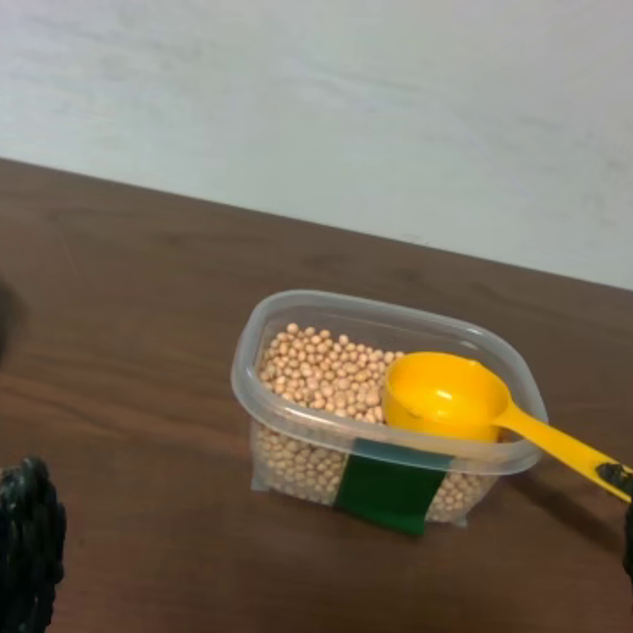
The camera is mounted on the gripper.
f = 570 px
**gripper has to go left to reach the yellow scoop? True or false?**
false

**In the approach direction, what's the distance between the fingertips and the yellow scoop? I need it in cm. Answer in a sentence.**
To be level with the yellow scoop, the gripper must still advance 17.8 cm.

